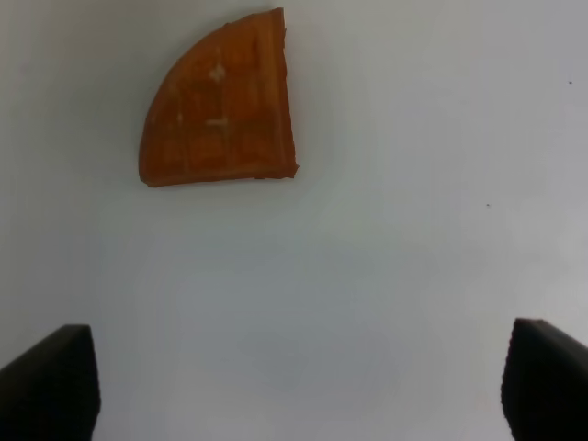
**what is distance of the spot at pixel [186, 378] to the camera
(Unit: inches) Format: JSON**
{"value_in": 13}

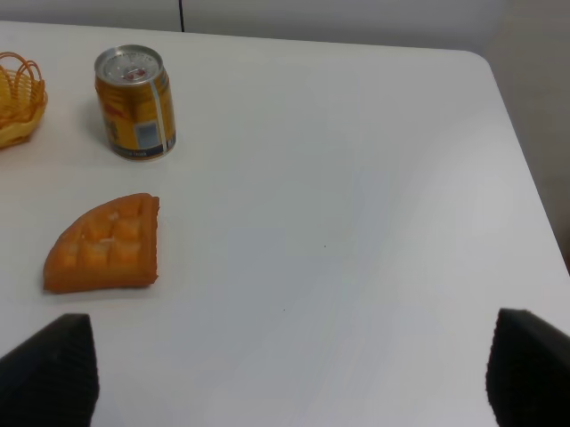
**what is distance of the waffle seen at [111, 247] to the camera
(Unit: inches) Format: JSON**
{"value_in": 17}

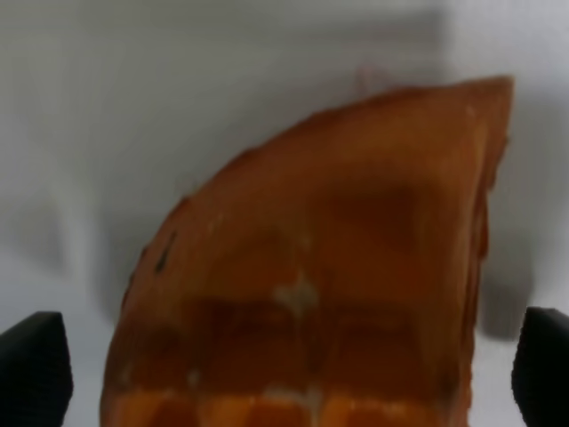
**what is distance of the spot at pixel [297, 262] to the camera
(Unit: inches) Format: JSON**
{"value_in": 4}

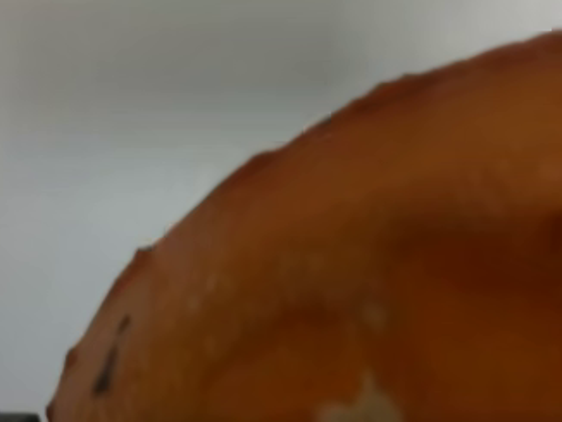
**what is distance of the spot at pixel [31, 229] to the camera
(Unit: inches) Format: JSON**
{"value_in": 10}

